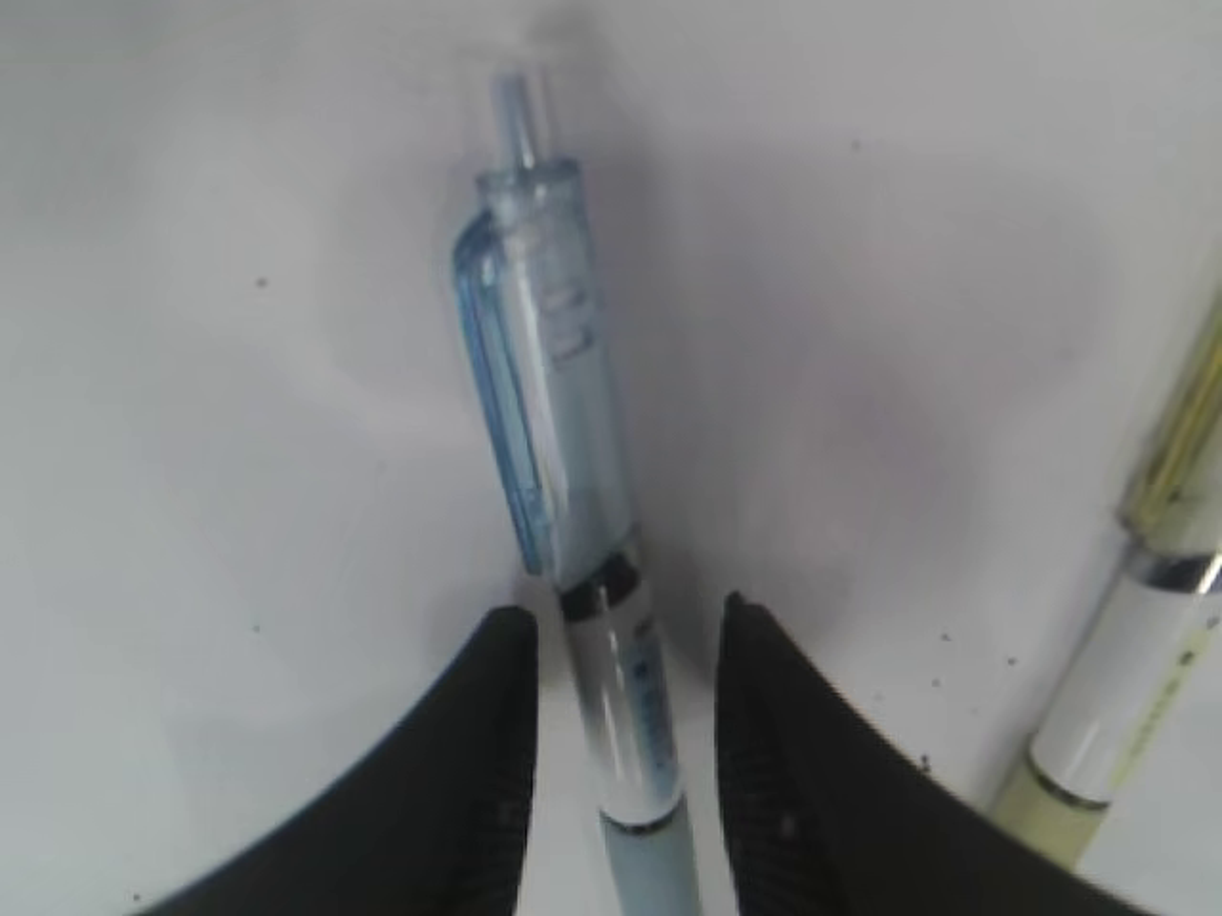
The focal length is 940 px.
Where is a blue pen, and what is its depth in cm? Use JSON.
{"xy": [575, 575], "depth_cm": 11.1}
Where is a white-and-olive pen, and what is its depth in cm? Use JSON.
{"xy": [1146, 632], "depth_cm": 11.6}
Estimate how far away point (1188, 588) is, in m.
0.113
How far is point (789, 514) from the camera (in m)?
0.117
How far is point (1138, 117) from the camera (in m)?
0.100
